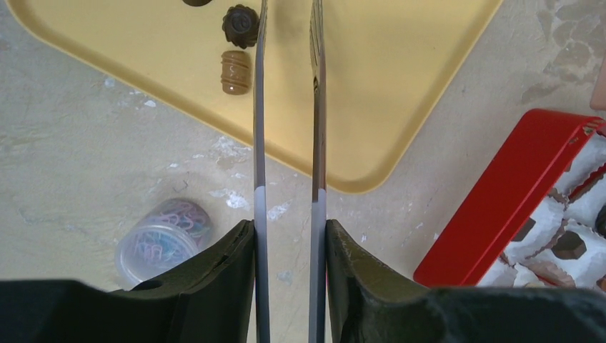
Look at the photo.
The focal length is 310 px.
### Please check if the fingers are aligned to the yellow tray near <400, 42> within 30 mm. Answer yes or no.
No

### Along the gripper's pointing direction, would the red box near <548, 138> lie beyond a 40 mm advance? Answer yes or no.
Yes

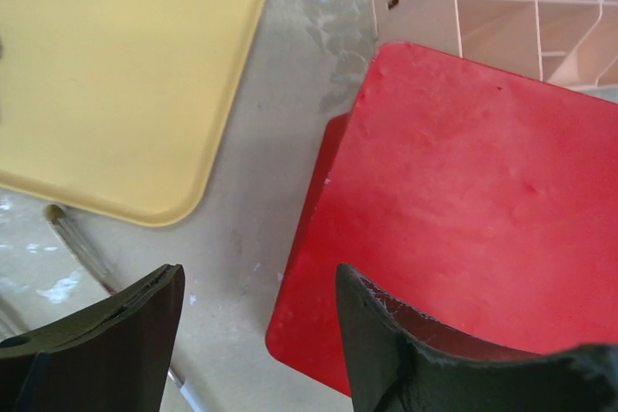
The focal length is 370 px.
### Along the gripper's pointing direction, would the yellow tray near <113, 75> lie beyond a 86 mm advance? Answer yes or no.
Yes

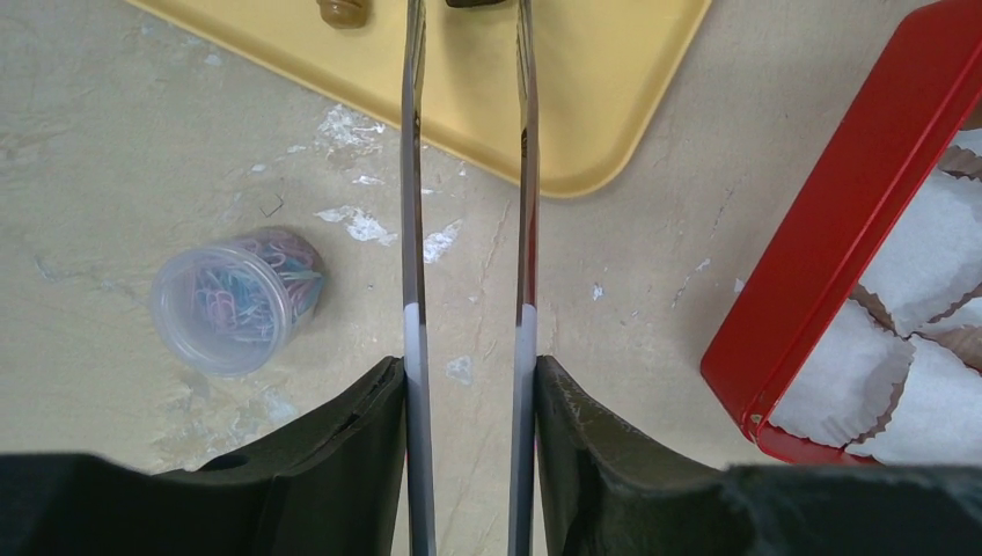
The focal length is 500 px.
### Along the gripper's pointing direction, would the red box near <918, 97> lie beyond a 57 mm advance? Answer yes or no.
Yes

